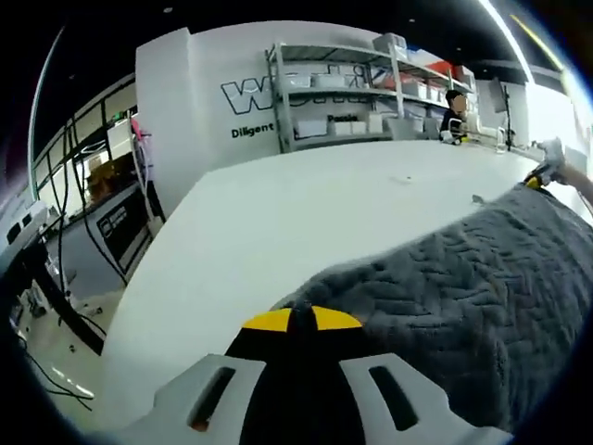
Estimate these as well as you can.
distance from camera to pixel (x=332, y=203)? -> About 0.9 feet
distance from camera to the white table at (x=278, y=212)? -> About 0.9 feet
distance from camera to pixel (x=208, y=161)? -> About 6.8 feet
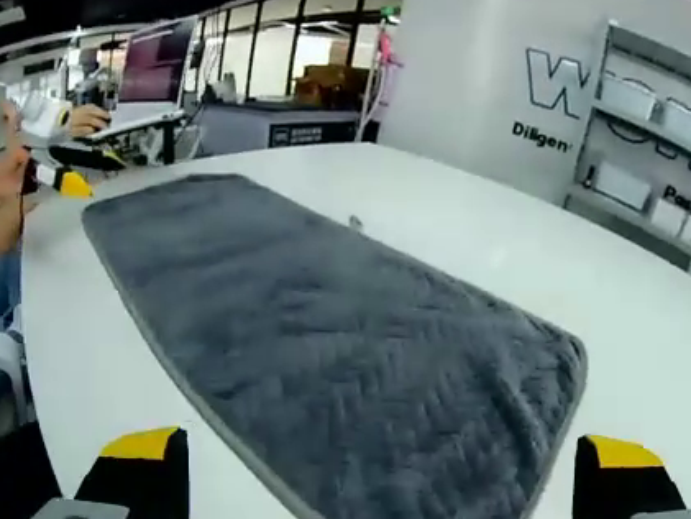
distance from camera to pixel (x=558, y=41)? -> About 6.2 feet
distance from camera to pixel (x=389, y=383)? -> About 0.8 feet
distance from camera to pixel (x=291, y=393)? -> About 0.8 feet
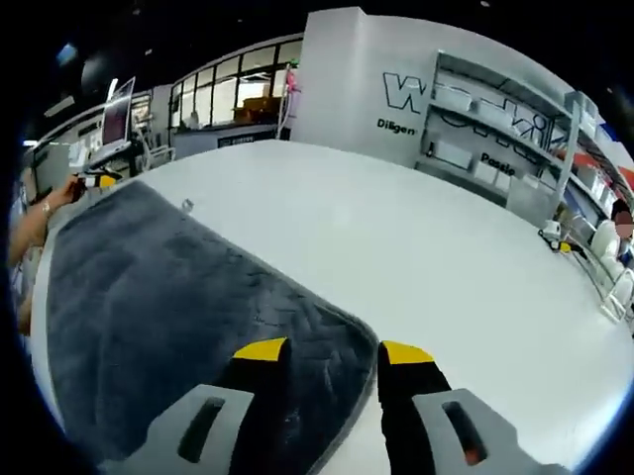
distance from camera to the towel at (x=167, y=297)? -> About 0.5 feet
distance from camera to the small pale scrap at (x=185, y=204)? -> About 1.0 feet
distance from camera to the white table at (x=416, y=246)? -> About 1.0 feet
